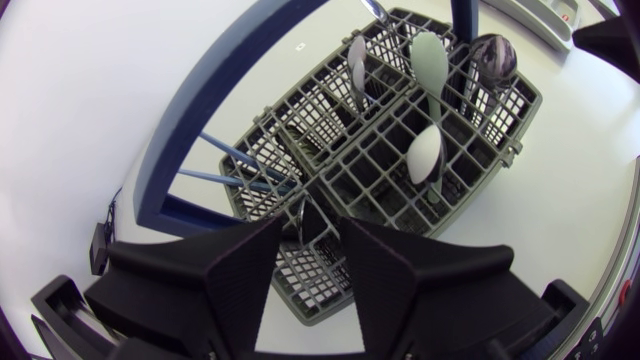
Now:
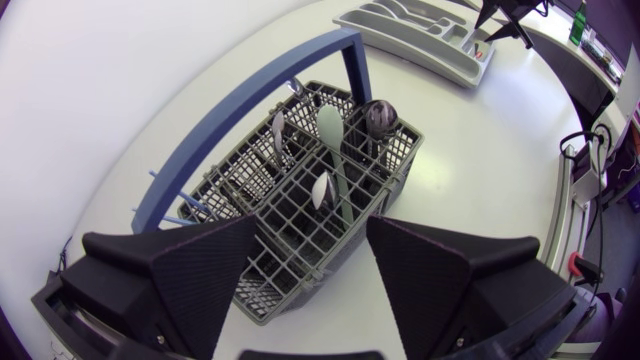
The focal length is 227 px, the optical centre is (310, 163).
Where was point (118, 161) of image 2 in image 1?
hidden
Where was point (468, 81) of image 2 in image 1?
[562, 44]
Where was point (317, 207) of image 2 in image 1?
[418, 179]
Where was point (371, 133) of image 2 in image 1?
[481, 80]
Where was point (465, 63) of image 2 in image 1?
[556, 23]
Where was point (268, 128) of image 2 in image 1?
[341, 61]
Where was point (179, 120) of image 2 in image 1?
hidden
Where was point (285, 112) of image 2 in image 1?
[363, 42]
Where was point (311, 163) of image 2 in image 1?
[402, 110]
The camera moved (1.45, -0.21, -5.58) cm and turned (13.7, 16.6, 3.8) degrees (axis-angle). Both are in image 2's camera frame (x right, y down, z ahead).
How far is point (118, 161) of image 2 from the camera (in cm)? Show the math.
Match in image 1: hidden, so can't triangulate
Depth ~ 48.7 cm
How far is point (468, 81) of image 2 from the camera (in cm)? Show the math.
Match in image 1: (562, 44)
Lens distortion: too large to triangulate
Depth ~ 31.8 cm
